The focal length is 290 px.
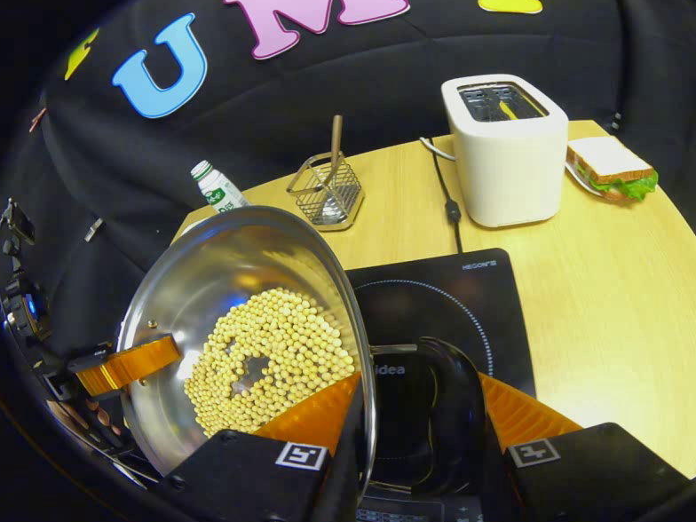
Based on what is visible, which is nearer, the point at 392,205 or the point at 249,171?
the point at 392,205

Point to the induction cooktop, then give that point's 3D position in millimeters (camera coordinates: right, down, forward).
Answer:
[456,297], at (100, 40, 251)

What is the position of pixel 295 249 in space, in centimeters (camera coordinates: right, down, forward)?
(-3.6, -0.9, 19.0)

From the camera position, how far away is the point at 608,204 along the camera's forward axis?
260 mm

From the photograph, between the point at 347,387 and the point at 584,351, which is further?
the point at 584,351

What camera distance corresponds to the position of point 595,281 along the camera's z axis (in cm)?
22.4

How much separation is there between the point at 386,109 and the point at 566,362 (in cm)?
67.3

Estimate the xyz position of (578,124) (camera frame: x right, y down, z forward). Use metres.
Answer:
(0.445, -0.320, 0.372)

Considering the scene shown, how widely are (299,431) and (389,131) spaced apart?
724 millimetres

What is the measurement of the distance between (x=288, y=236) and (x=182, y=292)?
15.1 cm

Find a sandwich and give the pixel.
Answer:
(612, 173)

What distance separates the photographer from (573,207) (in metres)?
0.29

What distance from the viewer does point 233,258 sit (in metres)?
0.23

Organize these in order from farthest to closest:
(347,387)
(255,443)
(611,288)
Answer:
(611,288)
(347,387)
(255,443)

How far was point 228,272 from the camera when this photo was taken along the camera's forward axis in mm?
244

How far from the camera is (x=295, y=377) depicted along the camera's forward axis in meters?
0.19

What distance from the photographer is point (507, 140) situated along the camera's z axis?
214mm

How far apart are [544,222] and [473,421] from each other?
324mm

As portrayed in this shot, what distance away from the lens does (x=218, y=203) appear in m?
0.48
